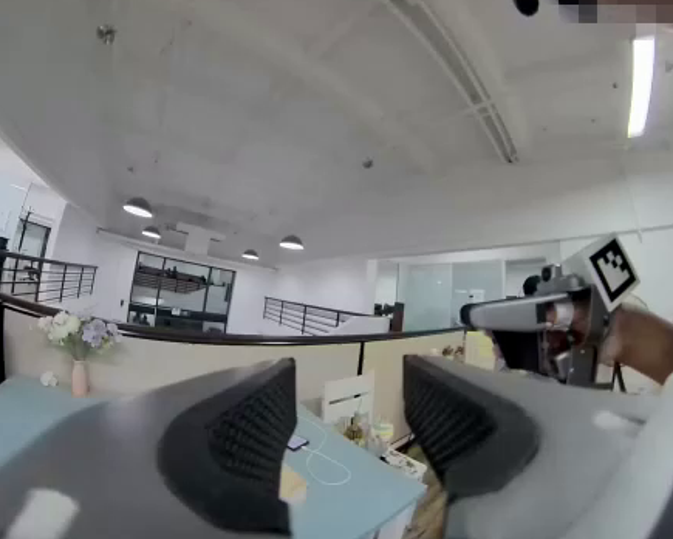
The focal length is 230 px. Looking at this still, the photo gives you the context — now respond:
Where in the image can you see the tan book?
(294,479)

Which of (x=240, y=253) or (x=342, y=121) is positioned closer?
(x=342, y=121)

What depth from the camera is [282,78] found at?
6.922ft

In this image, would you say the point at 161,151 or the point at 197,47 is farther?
the point at 161,151

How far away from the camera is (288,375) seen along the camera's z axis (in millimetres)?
97

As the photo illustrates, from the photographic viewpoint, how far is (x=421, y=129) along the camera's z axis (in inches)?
107.58

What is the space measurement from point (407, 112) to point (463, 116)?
73.5 centimetres

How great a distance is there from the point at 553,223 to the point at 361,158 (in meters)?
3.038

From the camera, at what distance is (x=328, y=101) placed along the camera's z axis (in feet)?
7.949

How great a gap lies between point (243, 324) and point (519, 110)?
7.829m

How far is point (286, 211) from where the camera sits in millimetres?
5621

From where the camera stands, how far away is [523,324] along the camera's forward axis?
0.193m

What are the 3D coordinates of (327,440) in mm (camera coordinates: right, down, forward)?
(-36, 602, 733)

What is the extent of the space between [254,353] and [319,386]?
450 mm

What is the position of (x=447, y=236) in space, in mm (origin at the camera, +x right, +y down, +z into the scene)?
(1808, -517, 3508)

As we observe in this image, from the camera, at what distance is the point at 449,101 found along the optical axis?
2178 mm

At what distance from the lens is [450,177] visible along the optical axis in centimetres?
351.2

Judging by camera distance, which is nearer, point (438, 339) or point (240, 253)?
point (438, 339)
